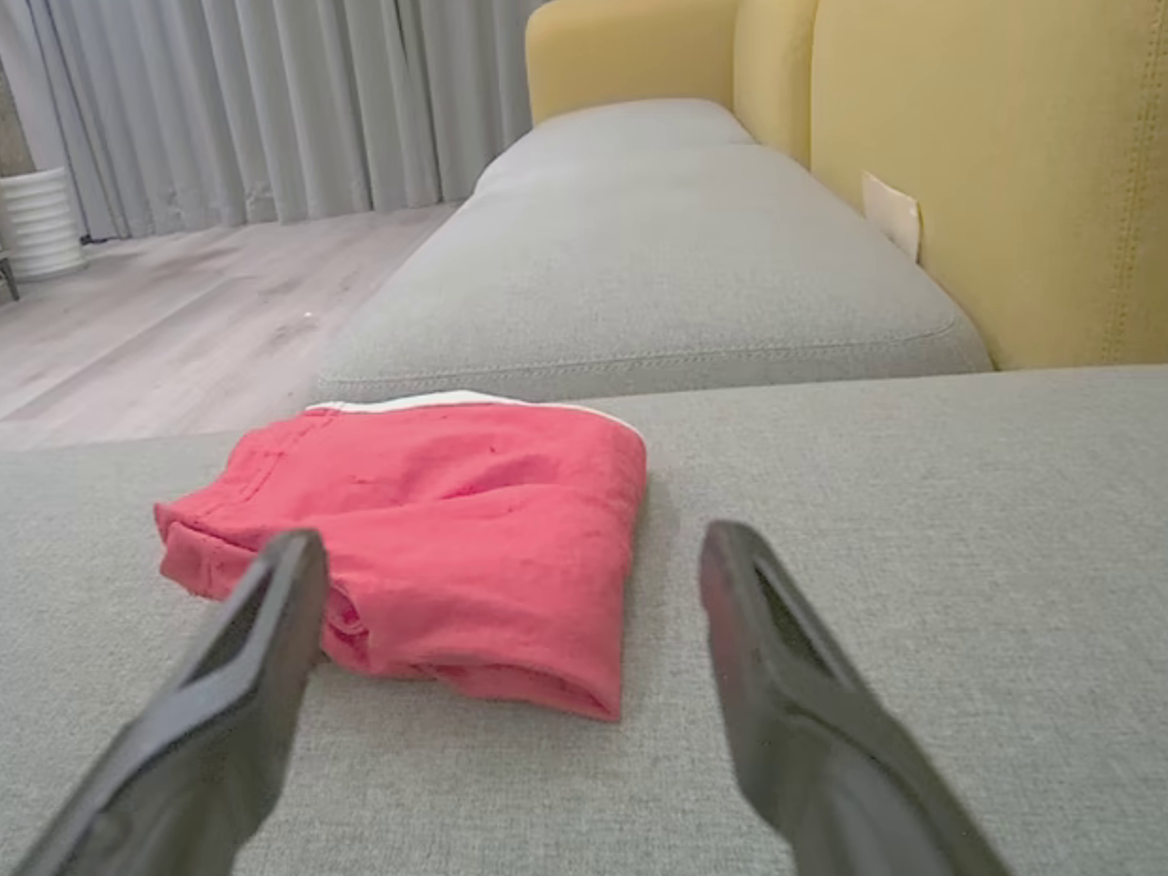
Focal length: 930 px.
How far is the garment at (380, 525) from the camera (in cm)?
32.4
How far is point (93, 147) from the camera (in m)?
4.102
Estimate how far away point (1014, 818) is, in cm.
22.4
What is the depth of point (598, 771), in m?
0.252
